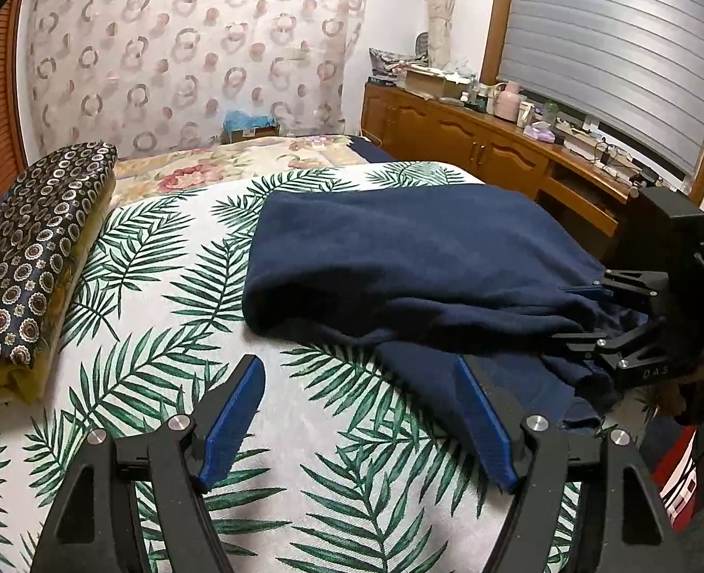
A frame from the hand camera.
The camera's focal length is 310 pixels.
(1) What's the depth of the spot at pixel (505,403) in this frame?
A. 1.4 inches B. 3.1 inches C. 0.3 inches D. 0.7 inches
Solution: B
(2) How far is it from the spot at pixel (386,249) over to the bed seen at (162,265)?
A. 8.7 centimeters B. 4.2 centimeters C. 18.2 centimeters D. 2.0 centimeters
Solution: C
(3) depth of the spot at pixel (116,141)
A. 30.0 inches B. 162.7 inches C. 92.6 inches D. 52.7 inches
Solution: D
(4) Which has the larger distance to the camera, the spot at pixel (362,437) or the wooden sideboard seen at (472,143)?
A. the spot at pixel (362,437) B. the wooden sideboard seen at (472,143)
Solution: B
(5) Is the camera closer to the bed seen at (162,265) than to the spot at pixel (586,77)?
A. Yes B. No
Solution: A
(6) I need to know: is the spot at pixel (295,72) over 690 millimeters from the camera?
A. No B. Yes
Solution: B
